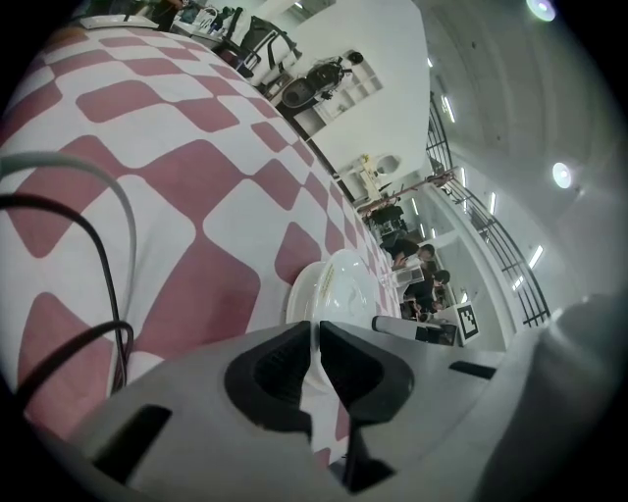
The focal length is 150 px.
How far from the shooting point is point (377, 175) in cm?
323.1

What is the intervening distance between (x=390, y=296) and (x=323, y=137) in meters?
3.437

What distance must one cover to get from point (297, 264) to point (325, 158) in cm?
369.4

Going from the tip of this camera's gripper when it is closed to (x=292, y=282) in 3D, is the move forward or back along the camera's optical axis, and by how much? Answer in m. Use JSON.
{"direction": "forward", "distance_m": 0.044}

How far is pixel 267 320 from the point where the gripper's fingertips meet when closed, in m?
0.048

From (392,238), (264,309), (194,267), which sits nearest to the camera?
(194,267)

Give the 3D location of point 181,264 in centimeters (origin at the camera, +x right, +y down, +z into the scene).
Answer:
(-8.8, 0.9, 7.9)

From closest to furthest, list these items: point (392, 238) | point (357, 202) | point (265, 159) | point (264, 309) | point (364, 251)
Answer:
point (264, 309), point (265, 159), point (364, 251), point (392, 238), point (357, 202)

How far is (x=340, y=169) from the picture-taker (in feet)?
10.893

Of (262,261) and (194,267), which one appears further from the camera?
(262,261)

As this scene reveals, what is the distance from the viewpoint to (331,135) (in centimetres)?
269.9

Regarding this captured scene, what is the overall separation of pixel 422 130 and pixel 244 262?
4235mm

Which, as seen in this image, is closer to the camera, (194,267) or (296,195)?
(194,267)

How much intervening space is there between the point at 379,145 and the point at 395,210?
1.879m

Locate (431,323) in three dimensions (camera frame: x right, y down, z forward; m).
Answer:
(0.200, 0.124, 0.199)

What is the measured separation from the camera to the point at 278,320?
0.404ft

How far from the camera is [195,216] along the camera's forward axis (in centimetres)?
9.5

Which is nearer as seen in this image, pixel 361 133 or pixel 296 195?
pixel 296 195

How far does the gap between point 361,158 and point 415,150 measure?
4.486 feet

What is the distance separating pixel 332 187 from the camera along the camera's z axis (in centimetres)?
38.0

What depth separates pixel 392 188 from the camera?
5.837 m

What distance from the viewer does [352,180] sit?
347.8 centimetres

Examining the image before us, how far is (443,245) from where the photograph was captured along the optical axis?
3.378 metres

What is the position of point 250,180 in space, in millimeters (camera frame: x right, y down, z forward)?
(-72, -79, 152)

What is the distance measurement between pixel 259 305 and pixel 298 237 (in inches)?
3.92

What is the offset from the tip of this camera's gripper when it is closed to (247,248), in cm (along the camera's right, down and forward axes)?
(-6.7, -5.5, 1.5)

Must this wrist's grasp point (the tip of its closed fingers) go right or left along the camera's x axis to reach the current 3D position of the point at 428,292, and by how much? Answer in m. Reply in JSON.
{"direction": "right", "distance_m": 1.268}
